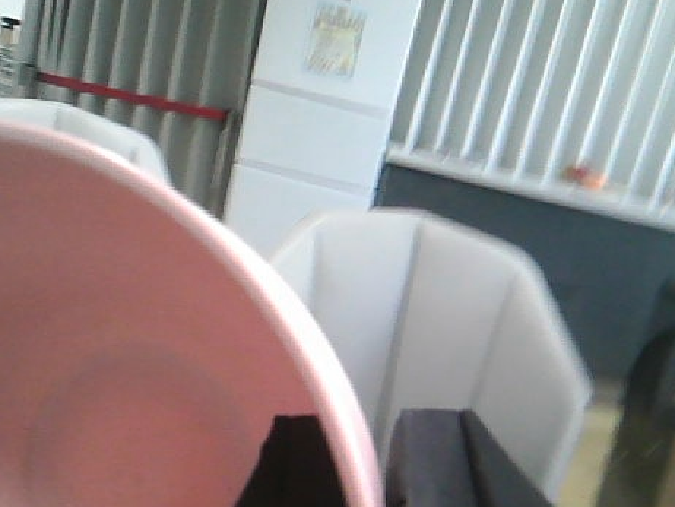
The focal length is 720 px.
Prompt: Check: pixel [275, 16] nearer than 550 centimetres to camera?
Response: yes

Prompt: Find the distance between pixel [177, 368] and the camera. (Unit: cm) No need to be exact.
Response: Maybe 16 centimetres.

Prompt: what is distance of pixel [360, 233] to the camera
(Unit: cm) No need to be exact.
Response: Depth: 103 centimetres.

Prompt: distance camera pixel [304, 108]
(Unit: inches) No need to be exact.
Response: 115 inches or so.

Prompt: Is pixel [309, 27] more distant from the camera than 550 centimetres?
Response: no

